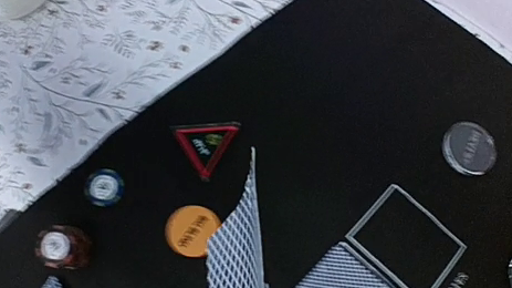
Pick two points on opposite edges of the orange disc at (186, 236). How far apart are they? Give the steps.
Real size ≈ 5.0 cm
Opposite edges: (178, 254), (202, 206)
Apparent size = √((202 − 178)² + (254 − 206)²) = 54 px
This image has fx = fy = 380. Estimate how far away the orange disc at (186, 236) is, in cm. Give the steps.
Distance from the camera = focal length × real size / apparent size = 380 × 5.0 / 54 = 35.2 cm
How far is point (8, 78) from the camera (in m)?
0.444
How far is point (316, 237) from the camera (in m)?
0.329
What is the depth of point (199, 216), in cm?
34.1
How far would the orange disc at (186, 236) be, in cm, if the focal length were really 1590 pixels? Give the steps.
Distance from the camera = focal length × real size / apparent size = 1590 × 5.0 / 54 = 147.2 cm
